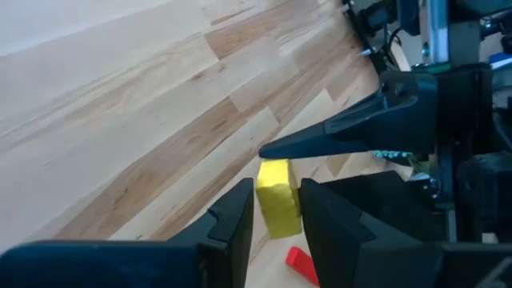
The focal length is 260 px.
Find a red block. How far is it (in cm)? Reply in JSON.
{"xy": [299, 261], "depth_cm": 36.0}
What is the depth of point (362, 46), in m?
0.58
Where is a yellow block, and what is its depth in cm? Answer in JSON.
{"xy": [276, 185], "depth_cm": 10.5}
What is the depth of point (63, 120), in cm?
23.8
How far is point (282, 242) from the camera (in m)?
0.36
